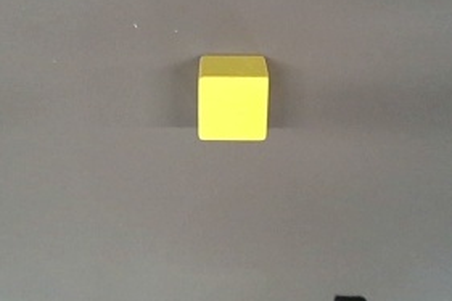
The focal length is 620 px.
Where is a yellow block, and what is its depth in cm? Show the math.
Location: (234, 81)
Opposite edges: (233, 57), (233, 139)
Size in pixels = 139 − 57 = 82 px
Actual size ≈ 6.2 cm
Depth = focal length × actual size / size in pixels = 620 × 6.2 / 82 = 46.9 cm
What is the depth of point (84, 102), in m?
0.497
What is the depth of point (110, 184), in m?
0.523
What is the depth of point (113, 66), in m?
0.485
